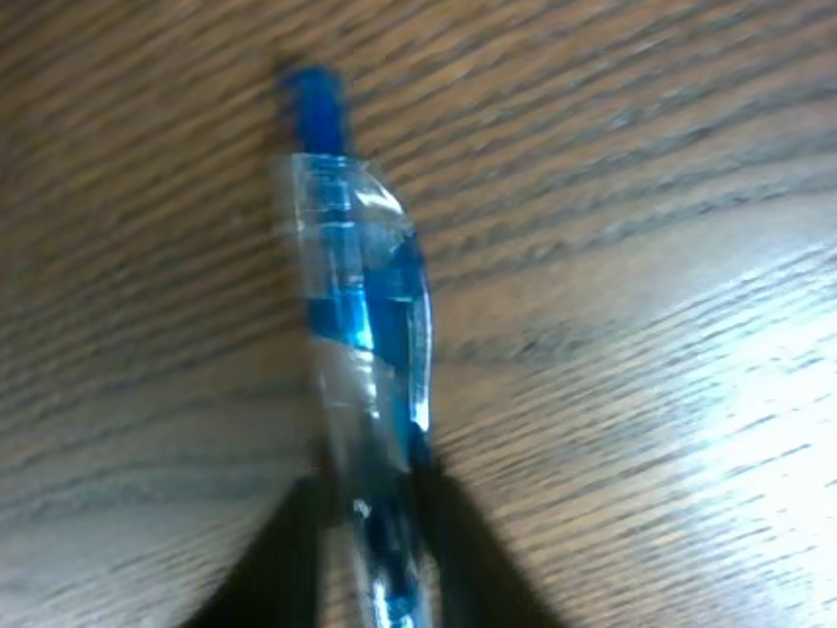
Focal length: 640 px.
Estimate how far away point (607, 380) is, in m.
0.093
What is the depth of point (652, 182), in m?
0.087
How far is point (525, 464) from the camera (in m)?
0.097
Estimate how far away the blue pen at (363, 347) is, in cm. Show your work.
True size ≈ 1.8 cm
Endpoints: (313, 357), (430, 334)
Apparent size = √((430 - 313)² + (357 - 334)²) = 119 px
Depth = focal length × true size / apparent size = 640 × 1.8 / 119 = 9.7 cm
